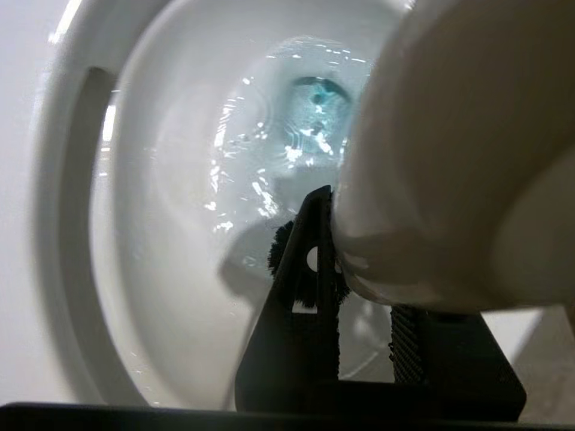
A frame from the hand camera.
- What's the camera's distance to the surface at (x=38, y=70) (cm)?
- That's 21.3 cm.
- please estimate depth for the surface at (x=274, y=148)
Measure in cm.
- It's about 38.6 cm away.
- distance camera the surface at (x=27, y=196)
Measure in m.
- The camera is 0.223 m from the surface at (x=27, y=196).
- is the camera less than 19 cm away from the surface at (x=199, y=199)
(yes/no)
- No.
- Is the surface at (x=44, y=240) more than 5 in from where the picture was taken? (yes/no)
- Yes.
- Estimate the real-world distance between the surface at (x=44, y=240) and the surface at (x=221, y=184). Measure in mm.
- Looks like 156 mm.
